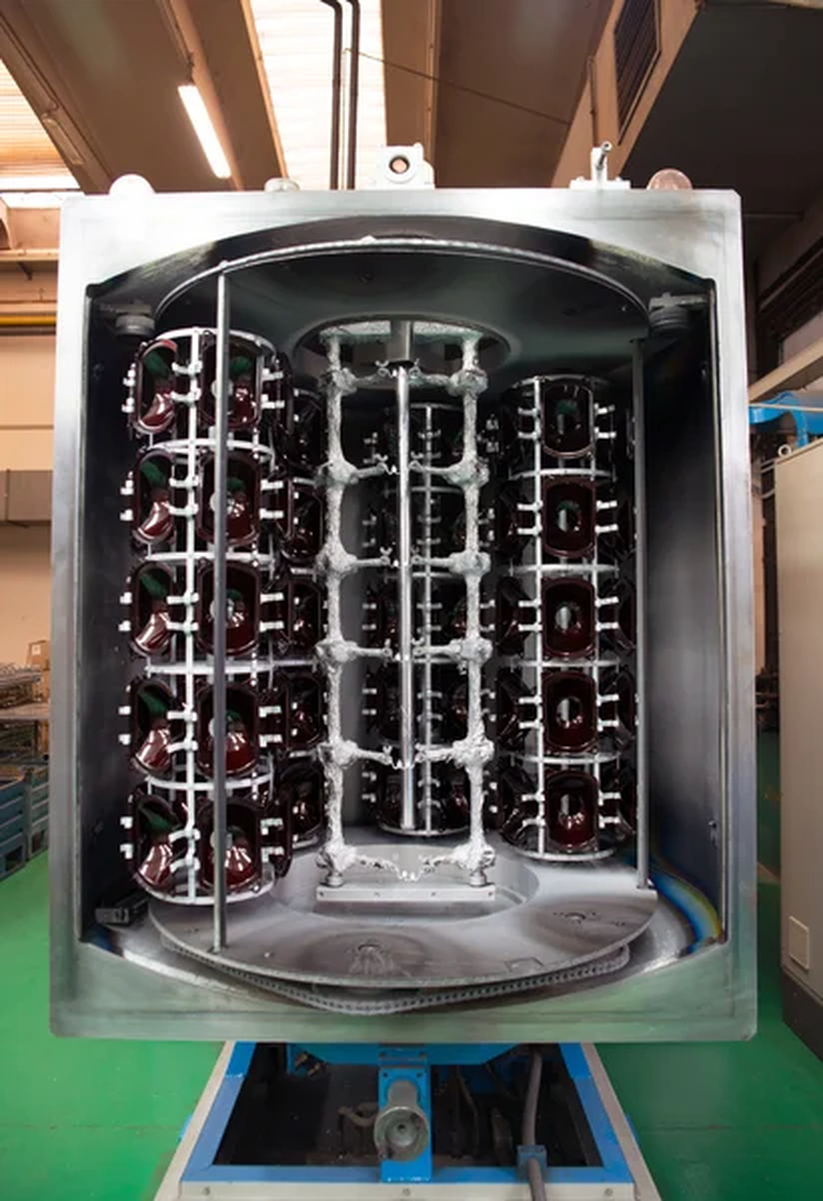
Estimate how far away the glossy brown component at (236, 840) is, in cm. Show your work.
Edge pixels: (230, 798), (230, 893)
Real size ≈ 19.2 cm
Size in pixels = 893 − 798 = 95 px
Focal length ≈ 800 px
Distance from the camera = focal length × real size / size in pixels = 800 × 19.2 / 95 = 161.7 cm
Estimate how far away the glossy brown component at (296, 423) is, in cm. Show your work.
Edge pixels: (303, 381), (298, 475)
Real size ≈ 24.1 cm
Size in pixels = √((303 − 298)² + (475 − 381)²) = 94 px
Distance from the camera = focal length × real size / size in pixels = 800 × 24.1 / 94 = 205.1 cm
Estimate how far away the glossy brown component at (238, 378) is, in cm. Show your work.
Edge pixels: (231, 336), (230, 430)
Real size ≈ 19.6 cm
Size in pixels = √((231 − 230)² + (430 − 336)²) = 94 px
Distance from the camera = focal length × real size / size in pixels = 800 × 19.6 / 94 = 166.8 cm
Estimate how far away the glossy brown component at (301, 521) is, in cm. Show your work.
Edge pixels: (298, 477), (296, 564)
Real size ≈ 22.3 cm
Size in pixels = √((298 − 296)² + (564 − 477)²) = 87 px
Distance from the camera = focal length × real size / size in pixels = 800 × 22.3 / 87 = 205.1 cm
